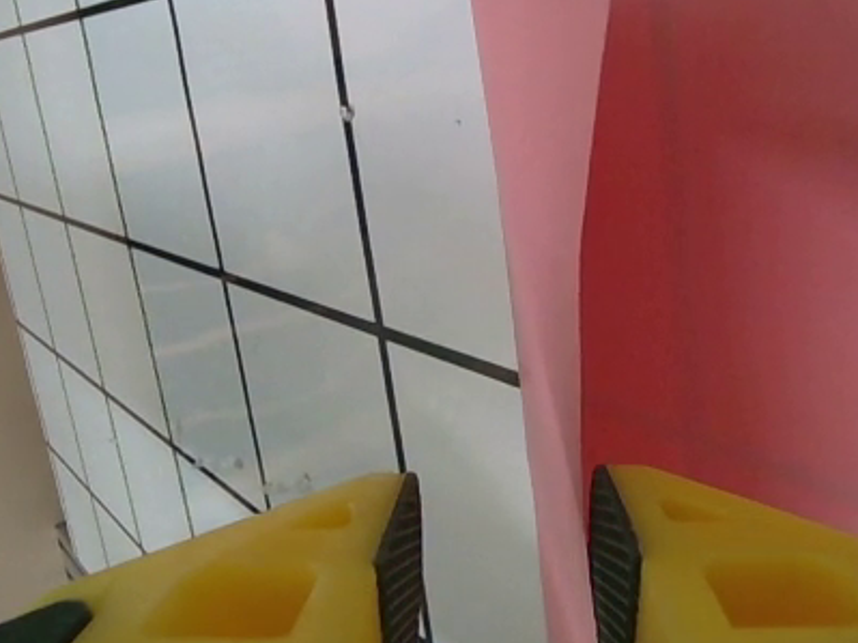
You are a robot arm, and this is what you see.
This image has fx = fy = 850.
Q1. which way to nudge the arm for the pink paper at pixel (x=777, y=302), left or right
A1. Right

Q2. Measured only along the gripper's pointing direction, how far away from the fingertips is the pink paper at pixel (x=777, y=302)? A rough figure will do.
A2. ~4 centimetres

